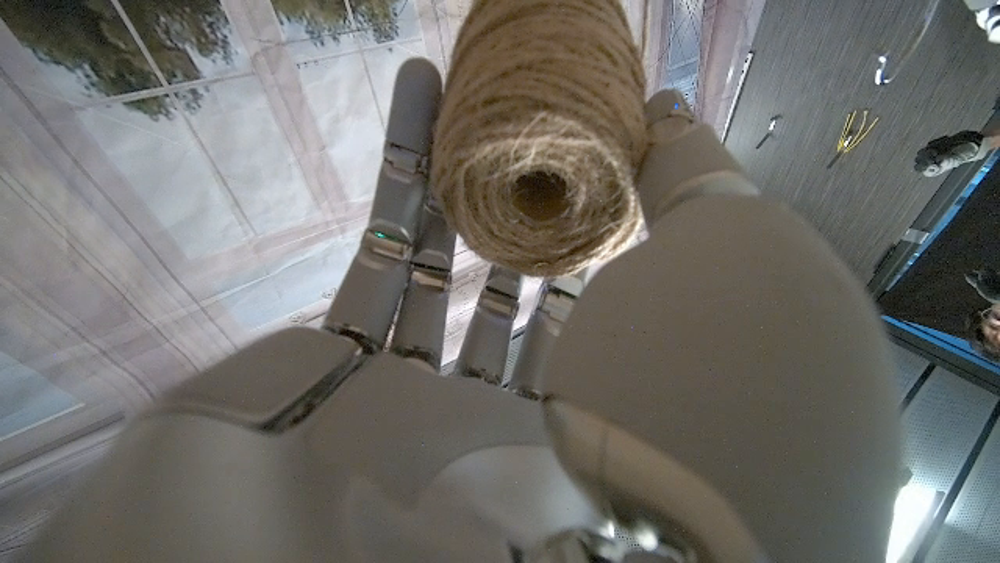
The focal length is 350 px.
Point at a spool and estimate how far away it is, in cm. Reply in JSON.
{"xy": [538, 133], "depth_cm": 8.3}
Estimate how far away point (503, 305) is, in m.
0.139
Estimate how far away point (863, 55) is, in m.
1.349
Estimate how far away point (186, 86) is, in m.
0.349
